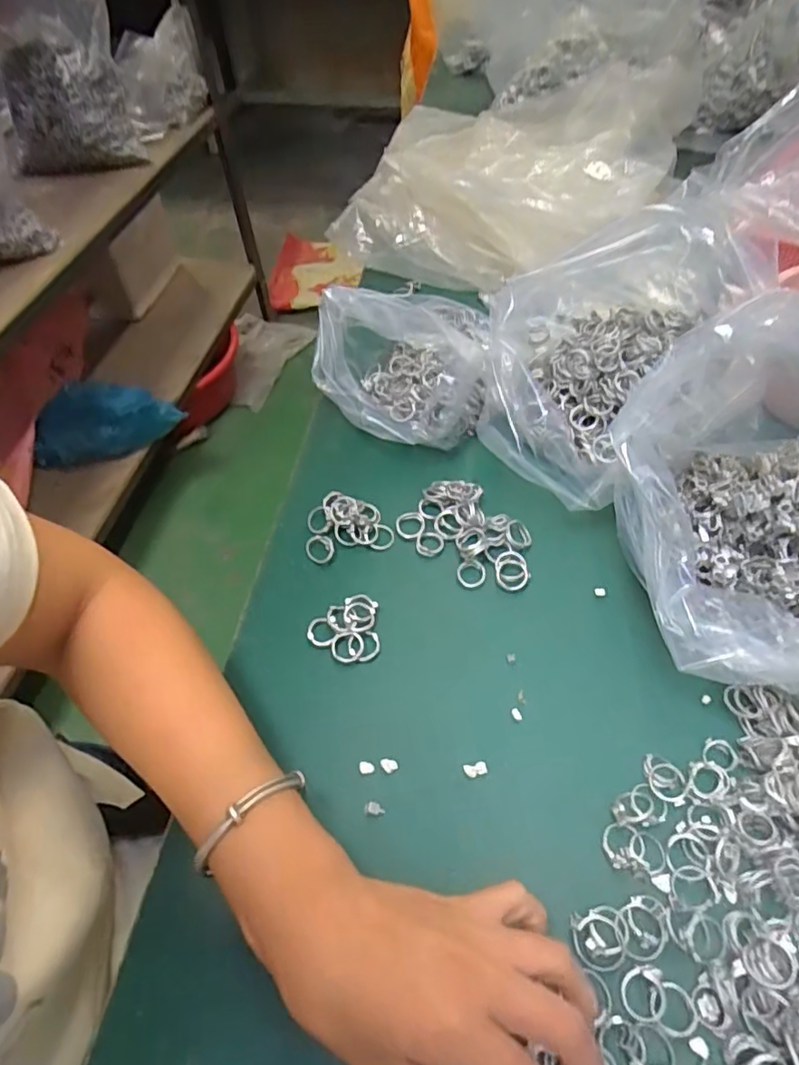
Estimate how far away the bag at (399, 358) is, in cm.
50.1
